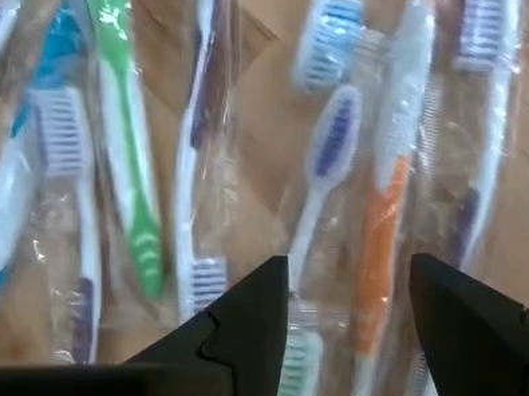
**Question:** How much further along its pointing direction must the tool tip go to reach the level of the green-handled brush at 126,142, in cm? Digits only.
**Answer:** 4.1

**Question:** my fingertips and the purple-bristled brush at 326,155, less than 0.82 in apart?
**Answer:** nope

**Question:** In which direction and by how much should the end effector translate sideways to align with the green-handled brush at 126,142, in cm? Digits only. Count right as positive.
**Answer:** -7.2

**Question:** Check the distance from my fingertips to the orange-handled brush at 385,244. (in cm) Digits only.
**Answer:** 2.2

